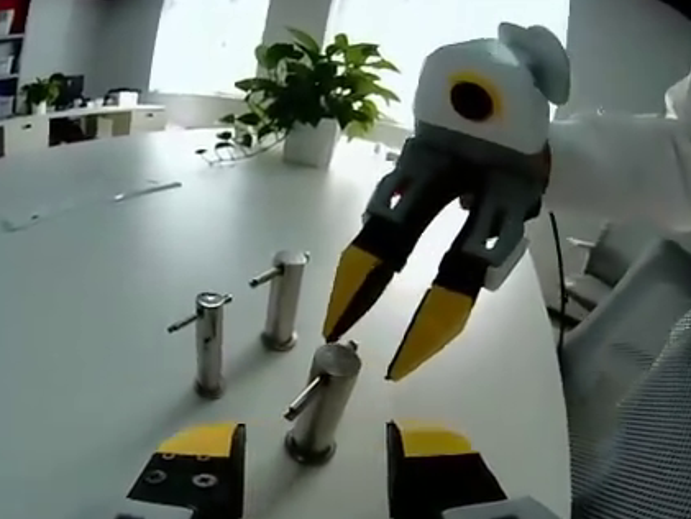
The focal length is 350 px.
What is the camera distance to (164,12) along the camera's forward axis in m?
3.003

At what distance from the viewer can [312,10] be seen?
7.585ft

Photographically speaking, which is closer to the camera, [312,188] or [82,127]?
[312,188]

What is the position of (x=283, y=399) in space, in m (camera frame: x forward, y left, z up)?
(0.189, 0.035, -0.082)

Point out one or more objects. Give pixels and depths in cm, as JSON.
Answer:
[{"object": "potted plant", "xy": [322, 96], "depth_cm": 70.9}]

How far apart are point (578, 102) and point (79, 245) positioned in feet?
8.660

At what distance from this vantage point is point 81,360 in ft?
0.535

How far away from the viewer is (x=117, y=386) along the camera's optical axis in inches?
6.22

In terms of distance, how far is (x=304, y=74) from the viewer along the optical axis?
768mm

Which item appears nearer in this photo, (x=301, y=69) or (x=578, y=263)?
(x=301, y=69)

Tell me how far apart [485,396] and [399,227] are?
0.146 m

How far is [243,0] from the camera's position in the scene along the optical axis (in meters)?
2.641

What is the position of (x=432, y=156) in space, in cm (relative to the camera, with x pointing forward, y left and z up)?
(19.3, -5.1, 6.0)

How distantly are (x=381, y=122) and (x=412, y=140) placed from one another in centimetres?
244.6

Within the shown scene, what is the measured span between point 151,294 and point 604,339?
41.2cm

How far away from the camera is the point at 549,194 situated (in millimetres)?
218

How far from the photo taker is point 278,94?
2.434 ft

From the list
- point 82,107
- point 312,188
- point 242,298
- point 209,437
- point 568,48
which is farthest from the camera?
point 82,107
